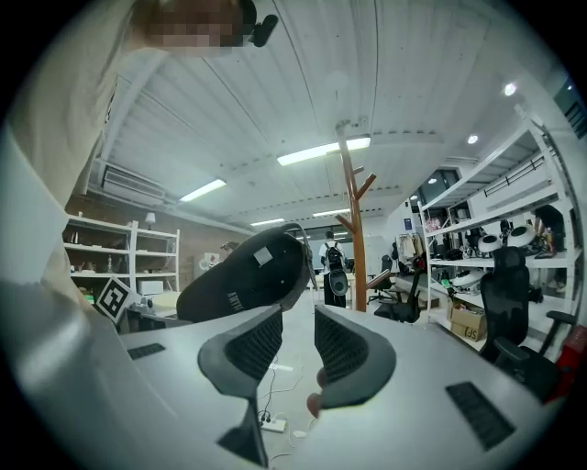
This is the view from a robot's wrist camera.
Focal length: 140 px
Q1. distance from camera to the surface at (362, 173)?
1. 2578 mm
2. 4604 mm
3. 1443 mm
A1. 1.

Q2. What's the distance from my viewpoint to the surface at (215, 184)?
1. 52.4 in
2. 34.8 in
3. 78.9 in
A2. 3.

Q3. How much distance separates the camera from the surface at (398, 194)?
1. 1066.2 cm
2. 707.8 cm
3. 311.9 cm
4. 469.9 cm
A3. 3.

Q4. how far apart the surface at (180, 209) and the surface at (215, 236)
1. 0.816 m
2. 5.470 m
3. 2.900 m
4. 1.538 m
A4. 4.

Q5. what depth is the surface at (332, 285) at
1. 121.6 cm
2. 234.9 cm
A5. 2.

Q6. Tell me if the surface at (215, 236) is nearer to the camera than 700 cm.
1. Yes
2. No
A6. 1.

